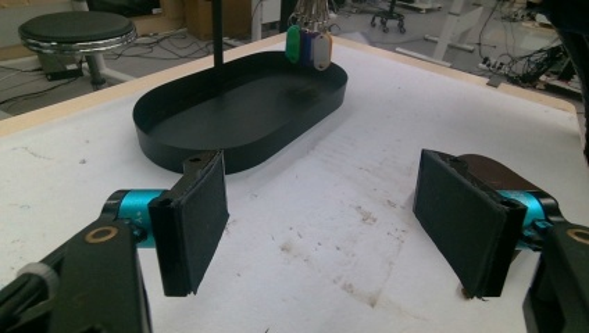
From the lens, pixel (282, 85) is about 443 mm away.
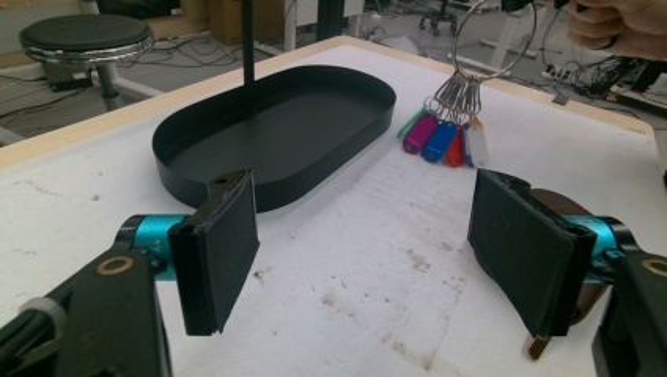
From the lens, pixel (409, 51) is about 1888 mm away.
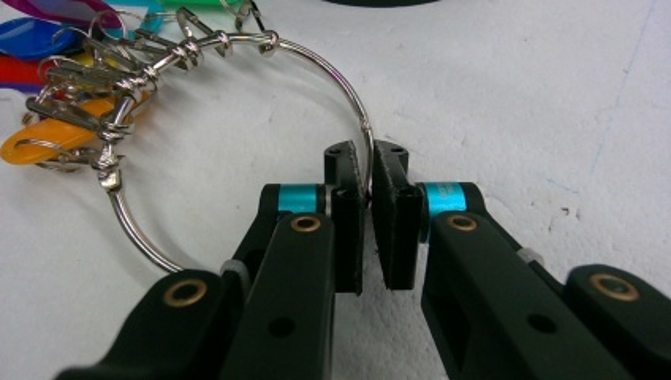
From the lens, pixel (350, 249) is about 81 mm away.
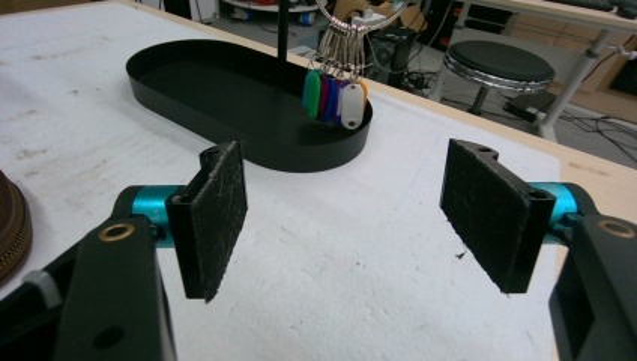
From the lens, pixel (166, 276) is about 205 mm away.
